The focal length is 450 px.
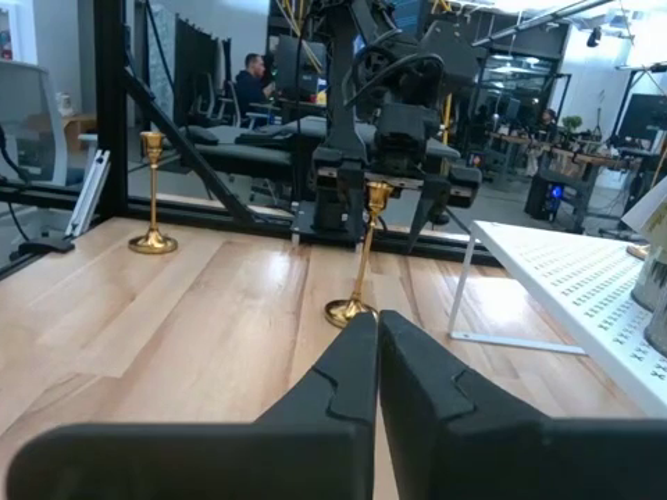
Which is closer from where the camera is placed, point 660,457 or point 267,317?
point 660,457

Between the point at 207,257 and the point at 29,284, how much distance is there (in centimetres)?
21.6

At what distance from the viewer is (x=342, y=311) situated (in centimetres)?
52.7

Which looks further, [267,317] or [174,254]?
[174,254]

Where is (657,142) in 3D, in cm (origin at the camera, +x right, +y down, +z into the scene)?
(298.4, -99.1, 410.9)

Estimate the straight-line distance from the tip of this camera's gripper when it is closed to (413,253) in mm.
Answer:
684

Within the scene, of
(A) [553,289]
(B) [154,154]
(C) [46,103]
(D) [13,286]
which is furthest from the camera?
(C) [46,103]

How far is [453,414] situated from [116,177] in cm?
78.2

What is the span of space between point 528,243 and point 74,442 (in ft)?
1.440

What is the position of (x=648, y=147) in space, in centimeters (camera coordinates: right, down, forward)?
(292.4, -94.9, 415.3)

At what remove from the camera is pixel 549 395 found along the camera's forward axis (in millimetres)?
435

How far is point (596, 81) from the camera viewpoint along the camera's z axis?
4.311m

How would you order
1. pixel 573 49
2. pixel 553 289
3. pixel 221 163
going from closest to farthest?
pixel 553 289, pixel 221 163, pixel 573 49

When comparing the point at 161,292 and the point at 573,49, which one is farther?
the point at 573,49

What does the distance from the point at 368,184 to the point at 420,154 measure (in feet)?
0.207

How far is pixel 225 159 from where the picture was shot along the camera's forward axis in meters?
1.165

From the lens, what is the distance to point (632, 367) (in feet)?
0.745

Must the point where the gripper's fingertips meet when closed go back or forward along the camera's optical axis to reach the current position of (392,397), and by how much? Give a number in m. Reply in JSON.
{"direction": "back", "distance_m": 0.023}

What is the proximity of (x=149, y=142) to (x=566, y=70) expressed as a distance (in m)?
4.837

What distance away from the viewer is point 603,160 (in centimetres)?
409.0

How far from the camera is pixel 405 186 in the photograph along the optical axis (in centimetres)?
49.5

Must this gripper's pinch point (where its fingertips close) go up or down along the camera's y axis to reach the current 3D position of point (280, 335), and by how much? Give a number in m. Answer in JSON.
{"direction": "down", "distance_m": 0.069}

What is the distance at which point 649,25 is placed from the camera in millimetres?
4092

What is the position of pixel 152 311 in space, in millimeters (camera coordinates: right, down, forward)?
(-193, 66, 482)

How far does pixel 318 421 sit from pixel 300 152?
989mm

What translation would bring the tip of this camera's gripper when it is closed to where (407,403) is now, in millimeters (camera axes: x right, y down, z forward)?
(1, 7, -33)

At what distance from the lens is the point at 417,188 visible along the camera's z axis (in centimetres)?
49.8
